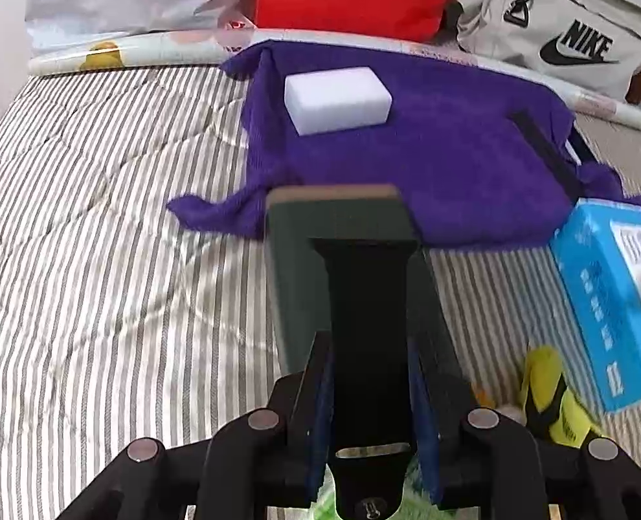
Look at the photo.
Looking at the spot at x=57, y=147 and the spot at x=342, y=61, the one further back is the spot at x=342, y=61.
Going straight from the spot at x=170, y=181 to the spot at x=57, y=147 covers 5 inches.
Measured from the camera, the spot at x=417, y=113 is 14 inches away.
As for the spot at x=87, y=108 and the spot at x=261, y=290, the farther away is the spot at x=87, y=108.
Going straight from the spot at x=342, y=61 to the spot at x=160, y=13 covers 8 inches.
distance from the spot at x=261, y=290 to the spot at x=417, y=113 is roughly 9 inches
